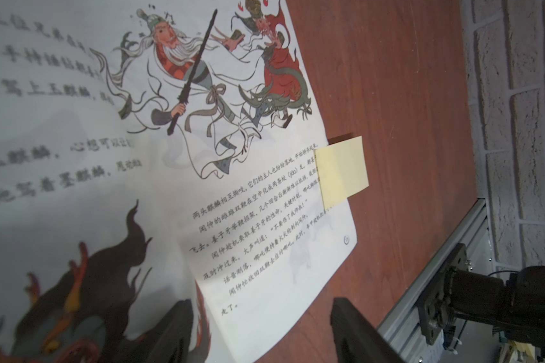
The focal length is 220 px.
How far is the fingertip position from the book at 260,251?
A) 6.2 cm
B) 12.9 cm
C) 3.0 cm
=> A
